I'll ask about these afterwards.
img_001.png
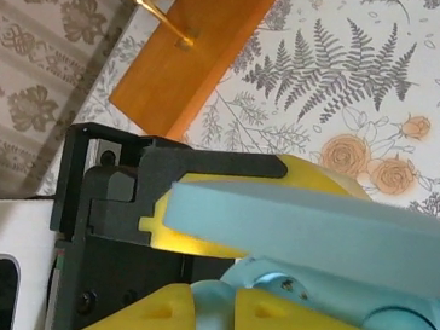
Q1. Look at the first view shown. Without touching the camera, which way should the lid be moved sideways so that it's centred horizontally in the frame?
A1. left

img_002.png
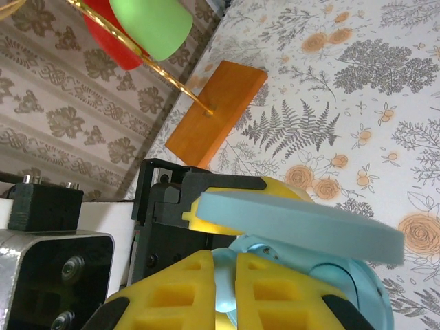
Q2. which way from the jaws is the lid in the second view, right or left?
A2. right

